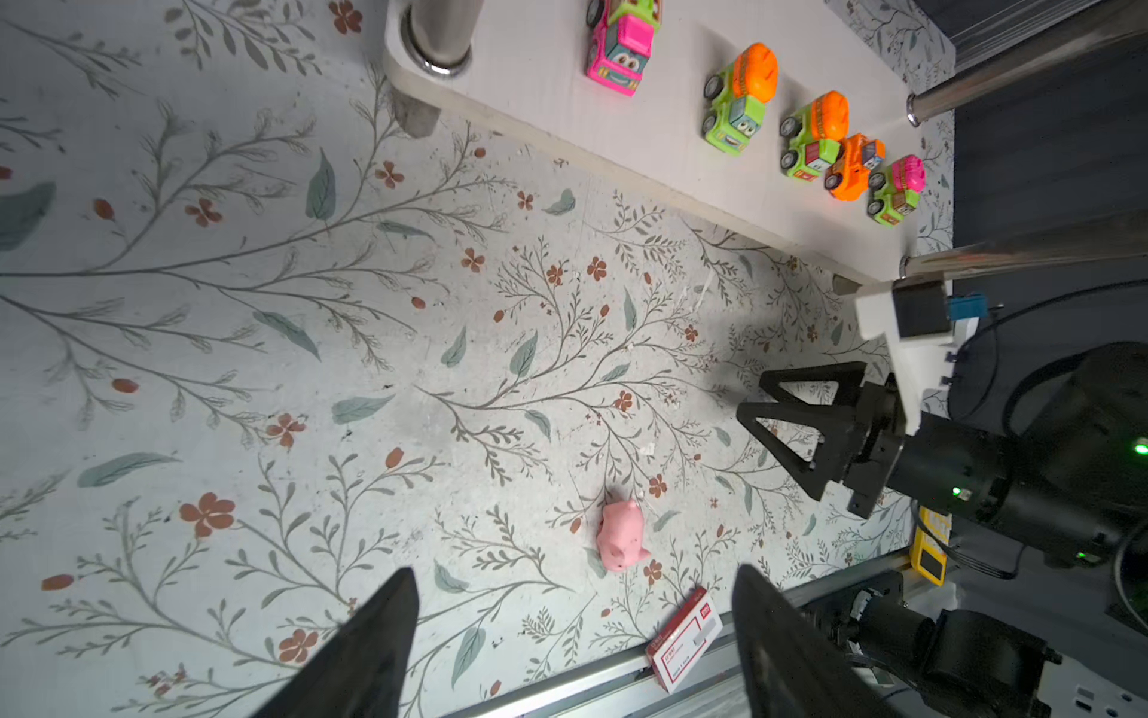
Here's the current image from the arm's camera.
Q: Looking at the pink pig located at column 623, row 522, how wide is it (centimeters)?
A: 3.3 cm
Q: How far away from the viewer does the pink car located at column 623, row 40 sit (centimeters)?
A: 19.9 cm
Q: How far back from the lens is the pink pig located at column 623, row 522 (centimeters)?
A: 28.2 cm
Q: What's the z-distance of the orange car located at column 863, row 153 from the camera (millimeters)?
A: 317 mm
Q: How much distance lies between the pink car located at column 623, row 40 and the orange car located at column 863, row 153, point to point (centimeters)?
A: 23.5 cm
